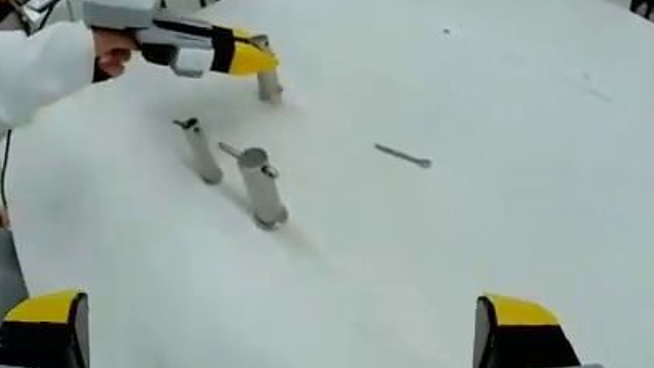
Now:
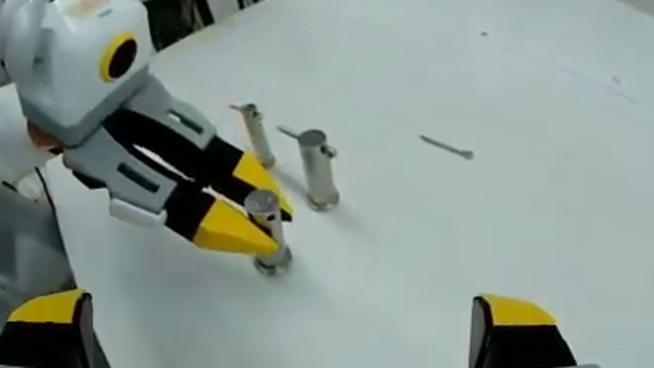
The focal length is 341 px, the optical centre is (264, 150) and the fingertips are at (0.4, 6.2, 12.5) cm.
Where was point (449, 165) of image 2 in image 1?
[406, 174]
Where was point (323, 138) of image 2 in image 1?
[265, 157]
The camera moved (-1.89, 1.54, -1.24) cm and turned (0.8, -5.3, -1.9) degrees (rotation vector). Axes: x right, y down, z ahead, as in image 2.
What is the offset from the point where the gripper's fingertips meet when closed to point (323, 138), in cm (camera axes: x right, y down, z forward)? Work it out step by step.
Match in image 1: (265, 157)
Lens distortion: small
Corrected for the turn = (265, 157) rotated by (-0.8, 5.3, 1.9) degrees = (296, 162)
Parallax in x = 296 - 323 = -27 px
Pixels from centre = 296 - 264 = 32 px
Depth = (focal length * move right - pixels from centre * move ahead) / parallax = (341 * (-1.89) - 32 * (-1.24)) / (-27) = (-644.49 - (-39.68)) / (-27) = -604.81 / (-27) = 22.4 cm
Right of the camera = (x - centre x) * depth / focal length = (323 - 264) * 22.4 / 341 = 3.9 cm
Down from the camera = (y - centre y) * depth / focal length = (138 - 150) * 22.4 / 341 = -0.8 cm
Offset = (right, down, depth) - fingertips = (3.9, -0.8, 22.4) - (0.4, 6.2, 12.5) = (3.5, -7.0, 9.9) cm
Between the fingers? no
